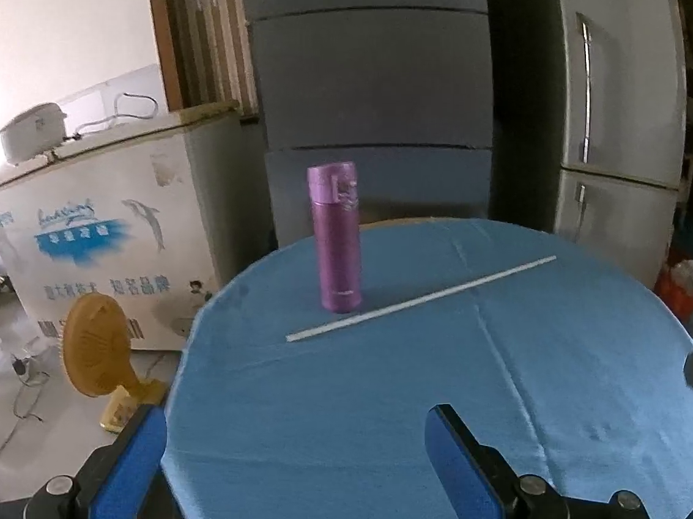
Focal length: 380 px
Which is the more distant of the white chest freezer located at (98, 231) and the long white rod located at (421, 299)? white chest freezer
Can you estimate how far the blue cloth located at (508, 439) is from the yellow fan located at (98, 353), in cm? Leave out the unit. 107.7
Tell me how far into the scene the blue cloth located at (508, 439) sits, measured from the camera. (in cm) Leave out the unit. 32.6
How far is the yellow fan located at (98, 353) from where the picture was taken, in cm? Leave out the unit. 103.2
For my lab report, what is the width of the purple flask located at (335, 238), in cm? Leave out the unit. 5.9
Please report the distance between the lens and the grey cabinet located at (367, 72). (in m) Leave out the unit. 0.709
